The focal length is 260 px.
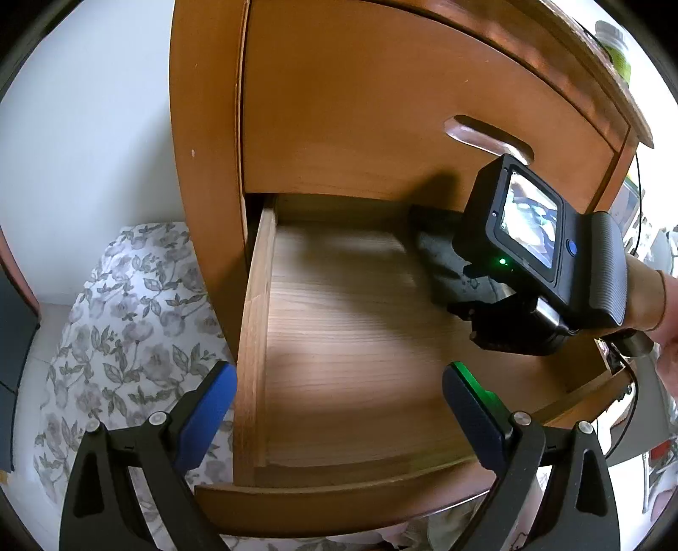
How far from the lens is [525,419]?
0.06 m

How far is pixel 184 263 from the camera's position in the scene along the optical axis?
0.47 meters

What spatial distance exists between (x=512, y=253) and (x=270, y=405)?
0.18 metres

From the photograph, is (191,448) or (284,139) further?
(284,139)

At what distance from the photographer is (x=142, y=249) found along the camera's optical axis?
0.48 m

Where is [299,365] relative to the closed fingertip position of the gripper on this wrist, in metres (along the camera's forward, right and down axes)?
(0.070, -0.030, 0.025)

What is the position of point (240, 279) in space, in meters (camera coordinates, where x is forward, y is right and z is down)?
(0.229, -0.090, -0.011)

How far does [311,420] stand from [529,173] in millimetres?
227

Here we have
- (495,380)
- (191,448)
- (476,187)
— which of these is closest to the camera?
(191,448)

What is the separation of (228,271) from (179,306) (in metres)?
0.27

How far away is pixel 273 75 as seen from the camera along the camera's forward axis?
11.1cm

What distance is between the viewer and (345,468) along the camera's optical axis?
0.15 m

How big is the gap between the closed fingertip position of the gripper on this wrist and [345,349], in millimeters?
88

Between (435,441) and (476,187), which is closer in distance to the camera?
(476,187)

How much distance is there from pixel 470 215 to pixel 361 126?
0.293 ft

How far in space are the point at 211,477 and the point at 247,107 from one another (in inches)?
15.49

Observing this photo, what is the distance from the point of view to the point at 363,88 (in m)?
0.12

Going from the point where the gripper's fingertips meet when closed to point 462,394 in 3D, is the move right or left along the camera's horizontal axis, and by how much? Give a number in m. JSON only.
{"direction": "right", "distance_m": 0.050}

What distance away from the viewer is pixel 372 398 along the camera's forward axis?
19.1cm

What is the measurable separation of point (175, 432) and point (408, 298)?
0.24 metres

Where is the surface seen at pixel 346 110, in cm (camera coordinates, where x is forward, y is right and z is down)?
(13.6, 0.5, -11.4)

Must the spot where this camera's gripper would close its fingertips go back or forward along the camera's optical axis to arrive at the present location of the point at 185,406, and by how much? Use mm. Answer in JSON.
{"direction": "back", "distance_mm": 56}

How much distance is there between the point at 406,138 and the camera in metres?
0.15

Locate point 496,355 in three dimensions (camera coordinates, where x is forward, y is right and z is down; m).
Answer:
(0.231, 0.166, 0.068)

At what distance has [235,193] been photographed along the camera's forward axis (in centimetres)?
16.6

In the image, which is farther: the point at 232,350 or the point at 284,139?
the point at 232,350

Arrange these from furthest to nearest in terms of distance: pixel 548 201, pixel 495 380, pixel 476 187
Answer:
1. pixel 495 380
2. pixel 476 187
3. pixel 548 201
